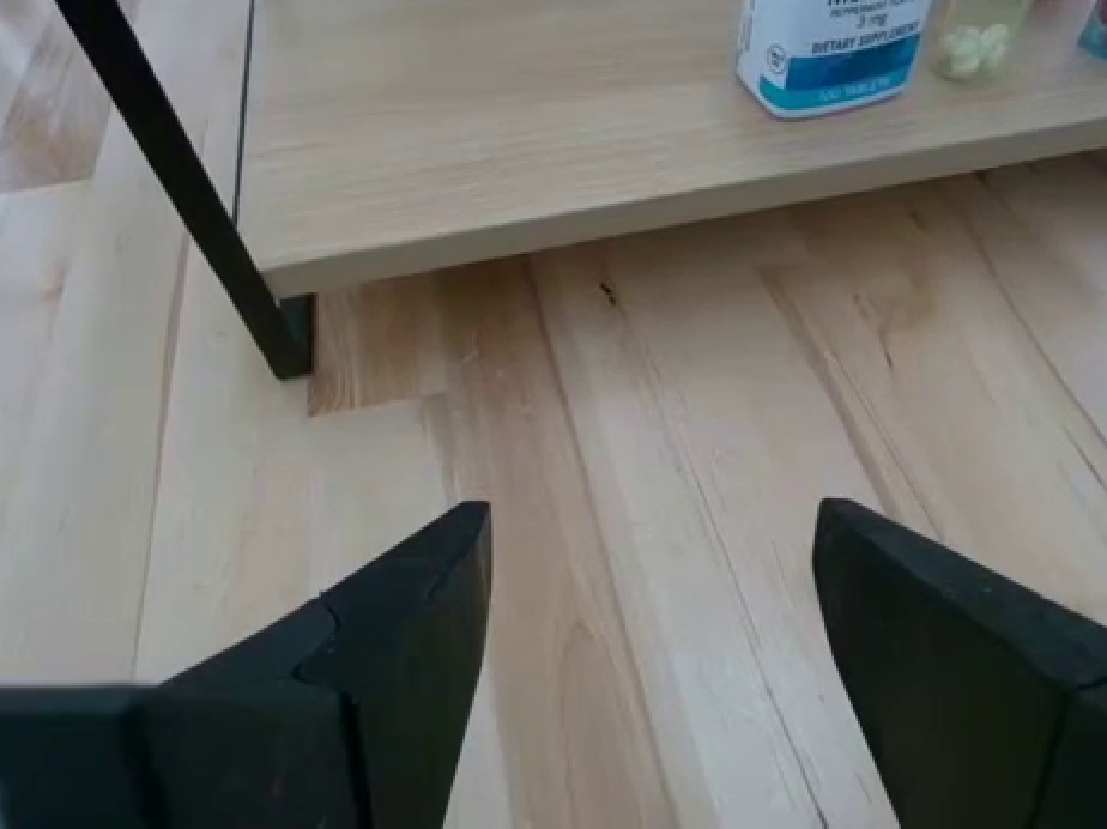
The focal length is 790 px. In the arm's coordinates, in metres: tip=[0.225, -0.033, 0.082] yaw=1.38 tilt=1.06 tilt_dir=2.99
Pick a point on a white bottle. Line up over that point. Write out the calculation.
White bottle: pixel (832, 17)
Spot straight below the gripper: (663, 743)
Gap right in the image ≈ 0.055 m
Gap up in the image ≈ 0.165 m
Image right, in the arm's axes = (cos(yaw), sin(yaw)) = (cos(1.38), sin(1.38)) = (0.190, 0.982)
Image up, in the arm's axes = (-sin(yaw), cos(yaw)) = (-0.982, 0.190)
Move = gap right × image right + gap up × image up = 0.055 × (0.190, 0.982) + 0.165 × (-0.982, 0.190) = (-0.152, 0.085) m
Target = tip + move = (0.225, -0.033) + (-0.152, 0.085) = (0.073, 0.052) m
Length of the move = √((-0.152)² + 0.085²) = 0.174 m
Lined up already (within 0.02 m)? 0.174 ≥ 0.02, so no
